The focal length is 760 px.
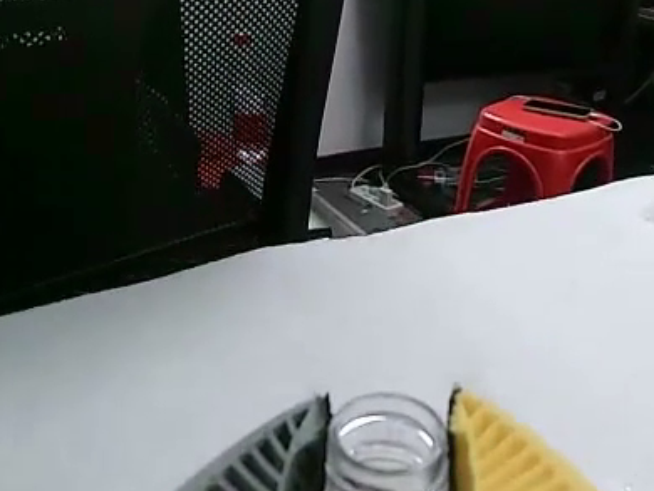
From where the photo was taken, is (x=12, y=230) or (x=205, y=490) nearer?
(x=205, y=490)

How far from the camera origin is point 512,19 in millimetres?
2086

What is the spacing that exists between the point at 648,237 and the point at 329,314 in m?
0.205

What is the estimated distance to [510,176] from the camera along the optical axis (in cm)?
169.9

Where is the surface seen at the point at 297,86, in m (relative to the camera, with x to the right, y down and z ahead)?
(-0.018, -0.101, 0.485)

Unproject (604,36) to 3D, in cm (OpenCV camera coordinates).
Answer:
(80.1, -60.7, 213.4)

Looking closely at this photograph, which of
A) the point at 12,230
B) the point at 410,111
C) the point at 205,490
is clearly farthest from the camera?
the point at 410,111

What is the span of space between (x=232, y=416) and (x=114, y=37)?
23.2 cm

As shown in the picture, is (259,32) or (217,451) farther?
(259,32)

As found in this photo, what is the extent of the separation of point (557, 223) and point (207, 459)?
0.264m

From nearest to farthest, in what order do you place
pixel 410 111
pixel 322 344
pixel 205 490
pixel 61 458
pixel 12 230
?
pixel 205 490, pixel 61 458, pixel 322 344, pixel 12 230, pixel 410 111

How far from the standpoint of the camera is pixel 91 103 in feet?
1.423

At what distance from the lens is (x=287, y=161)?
1.692 feet

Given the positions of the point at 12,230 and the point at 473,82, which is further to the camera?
the point at 473,82

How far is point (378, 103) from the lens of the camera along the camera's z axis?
229.4 centimetres

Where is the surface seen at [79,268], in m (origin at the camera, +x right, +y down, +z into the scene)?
(-0.148, 0.014, 0.477)

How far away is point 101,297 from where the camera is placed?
366 millimetres

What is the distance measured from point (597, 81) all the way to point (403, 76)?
614 mm

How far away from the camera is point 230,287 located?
374 mm

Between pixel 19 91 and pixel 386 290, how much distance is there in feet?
0.714

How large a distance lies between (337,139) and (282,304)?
1.977 meters

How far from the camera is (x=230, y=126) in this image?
1.585ft

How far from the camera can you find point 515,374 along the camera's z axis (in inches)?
12.31
